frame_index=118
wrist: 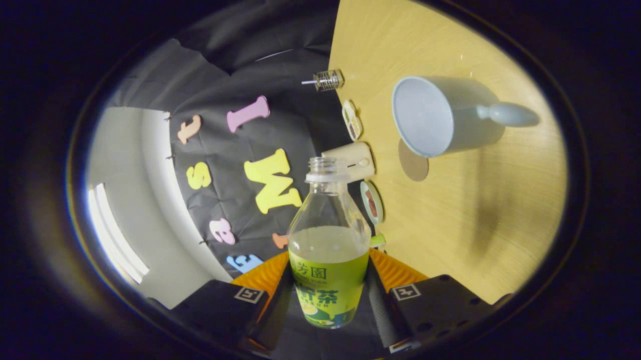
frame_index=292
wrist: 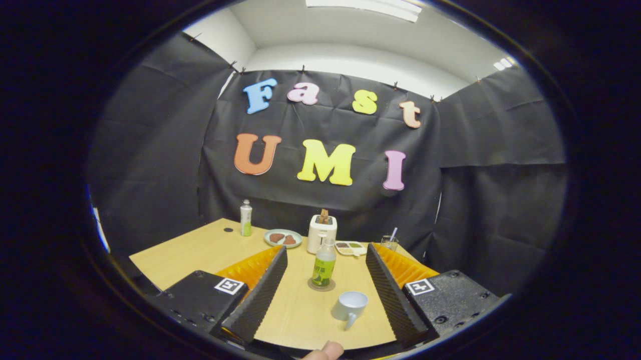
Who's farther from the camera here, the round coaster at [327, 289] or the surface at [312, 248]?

The surface at [312, 248].

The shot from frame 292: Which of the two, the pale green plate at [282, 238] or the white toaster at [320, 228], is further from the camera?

The pale green plate.

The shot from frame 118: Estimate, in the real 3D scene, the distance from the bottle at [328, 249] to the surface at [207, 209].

1144 mm.

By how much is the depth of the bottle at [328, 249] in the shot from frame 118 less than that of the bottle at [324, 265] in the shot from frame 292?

314 mm.

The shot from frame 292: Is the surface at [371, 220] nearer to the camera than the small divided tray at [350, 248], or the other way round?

The small divided tray at [350, 248].

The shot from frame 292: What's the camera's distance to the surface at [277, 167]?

963 mm.

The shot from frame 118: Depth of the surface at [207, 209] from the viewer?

881 mm.

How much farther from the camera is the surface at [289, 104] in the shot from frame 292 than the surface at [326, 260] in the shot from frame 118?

904 mm.

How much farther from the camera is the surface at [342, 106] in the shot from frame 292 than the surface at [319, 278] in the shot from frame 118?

929 mm.

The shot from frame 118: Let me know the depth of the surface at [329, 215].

102 mm.

